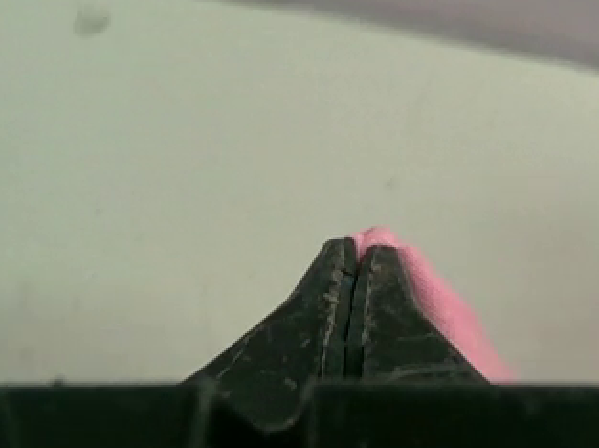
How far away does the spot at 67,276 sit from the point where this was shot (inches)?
Somewhere near 18.7 inches.
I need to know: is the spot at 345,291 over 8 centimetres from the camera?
yes
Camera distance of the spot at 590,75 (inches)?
Approximately 26.4 inches.
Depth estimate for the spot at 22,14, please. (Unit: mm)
About 557 millimetres.
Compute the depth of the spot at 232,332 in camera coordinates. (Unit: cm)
I'd say 48.1 centimetres.
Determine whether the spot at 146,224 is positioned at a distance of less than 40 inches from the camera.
yes
